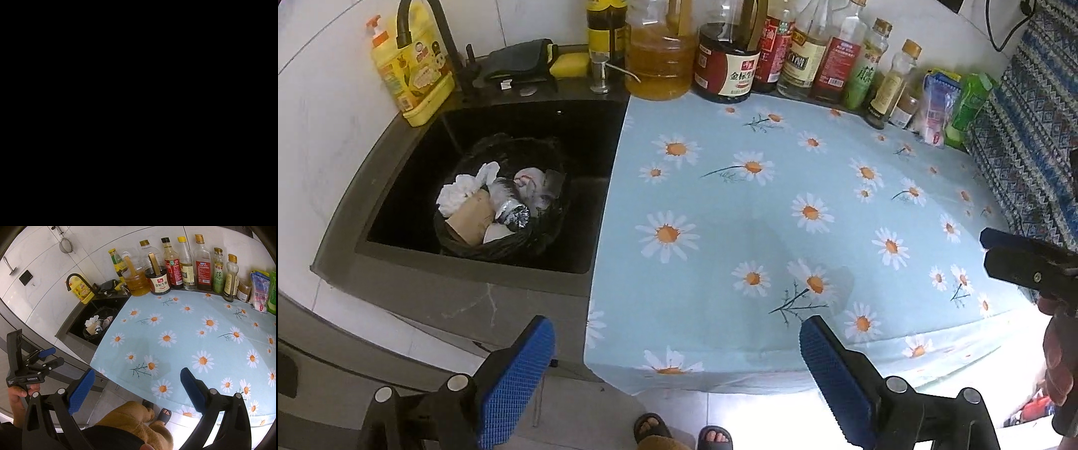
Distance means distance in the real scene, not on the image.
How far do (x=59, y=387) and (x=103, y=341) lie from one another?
77.6 cm

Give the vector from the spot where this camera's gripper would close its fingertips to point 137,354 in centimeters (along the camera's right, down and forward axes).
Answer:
(0.1, 1.1, 20.4)

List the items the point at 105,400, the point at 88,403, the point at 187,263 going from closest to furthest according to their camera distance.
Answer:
the point at 187,263 < the point at 88,403 < the point at 105,400

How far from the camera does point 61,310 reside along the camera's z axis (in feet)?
2.06

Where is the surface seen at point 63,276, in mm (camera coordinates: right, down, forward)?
(-546, -482, 542)

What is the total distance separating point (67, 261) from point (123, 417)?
107.8 cm

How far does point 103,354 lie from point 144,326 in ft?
0.61

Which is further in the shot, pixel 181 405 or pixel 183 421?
pixel 183 421

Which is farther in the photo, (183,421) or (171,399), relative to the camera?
(183,421)

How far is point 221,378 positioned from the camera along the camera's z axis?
0.20 meters

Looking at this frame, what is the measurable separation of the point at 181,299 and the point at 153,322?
15.8 cm

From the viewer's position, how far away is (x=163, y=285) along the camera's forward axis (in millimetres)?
398

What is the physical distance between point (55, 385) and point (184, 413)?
0.99 m

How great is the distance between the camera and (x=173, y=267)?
1.091 ft

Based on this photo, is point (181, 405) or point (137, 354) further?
point (137, 354)

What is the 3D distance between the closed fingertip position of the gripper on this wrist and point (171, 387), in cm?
16.8

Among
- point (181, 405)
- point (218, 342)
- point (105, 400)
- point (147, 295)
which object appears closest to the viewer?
point (181, 405)

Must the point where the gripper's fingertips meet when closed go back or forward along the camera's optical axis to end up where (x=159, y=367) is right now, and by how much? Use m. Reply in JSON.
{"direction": "forward", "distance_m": 0.155}

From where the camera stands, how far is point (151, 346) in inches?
12.95

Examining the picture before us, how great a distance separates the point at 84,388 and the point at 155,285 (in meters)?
0.44

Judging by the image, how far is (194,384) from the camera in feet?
0.25

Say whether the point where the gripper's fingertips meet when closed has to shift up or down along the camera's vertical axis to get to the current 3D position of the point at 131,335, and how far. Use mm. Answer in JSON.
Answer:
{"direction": "up", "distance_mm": 54}

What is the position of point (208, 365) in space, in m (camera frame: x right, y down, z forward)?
(0.192, 0.066, 0.229)

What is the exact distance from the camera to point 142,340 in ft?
1.16

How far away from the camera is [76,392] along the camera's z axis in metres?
0.07

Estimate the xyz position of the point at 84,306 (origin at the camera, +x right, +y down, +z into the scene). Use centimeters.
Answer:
(-41.4, -26.4, 73.0)

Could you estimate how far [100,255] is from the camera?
0.46 meters
